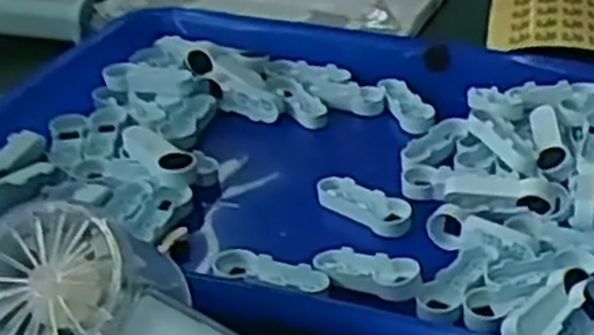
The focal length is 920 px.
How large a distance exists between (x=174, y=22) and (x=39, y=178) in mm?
161

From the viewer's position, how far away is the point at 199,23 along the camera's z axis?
563 mm

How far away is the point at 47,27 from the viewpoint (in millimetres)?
589

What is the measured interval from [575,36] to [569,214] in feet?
0.657

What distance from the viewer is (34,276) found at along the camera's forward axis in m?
0.307

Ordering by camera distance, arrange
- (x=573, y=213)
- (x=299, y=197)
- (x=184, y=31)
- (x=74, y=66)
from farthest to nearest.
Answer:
(x=184, y=31) > (x=74, y=66) > (x=299, y=197) > (x=573, y=213)

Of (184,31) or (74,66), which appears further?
(184,31)

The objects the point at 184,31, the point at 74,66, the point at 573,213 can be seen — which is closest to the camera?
the point at 573,213

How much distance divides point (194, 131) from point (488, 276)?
179 mm

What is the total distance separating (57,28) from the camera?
1.939ft

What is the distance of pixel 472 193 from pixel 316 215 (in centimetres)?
7.8

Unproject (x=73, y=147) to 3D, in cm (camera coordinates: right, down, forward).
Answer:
(-10.8, -0.9, 47.6)

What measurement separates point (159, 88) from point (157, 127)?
2.5cm

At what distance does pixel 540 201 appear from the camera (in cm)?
40.3

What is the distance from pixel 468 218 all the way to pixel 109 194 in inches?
6.38

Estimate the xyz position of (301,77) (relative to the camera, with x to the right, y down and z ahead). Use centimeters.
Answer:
(0.3, -5.0, 52.4)

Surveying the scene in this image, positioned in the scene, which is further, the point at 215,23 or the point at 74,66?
the point at 215,23

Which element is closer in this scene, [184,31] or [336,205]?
[336,205]

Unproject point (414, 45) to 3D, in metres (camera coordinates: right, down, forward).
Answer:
(0.067, -0.069, 0.524)

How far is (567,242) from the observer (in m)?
0.387

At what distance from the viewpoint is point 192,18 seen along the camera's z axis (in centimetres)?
56.4

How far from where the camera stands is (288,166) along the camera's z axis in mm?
480

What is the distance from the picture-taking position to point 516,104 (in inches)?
18.63
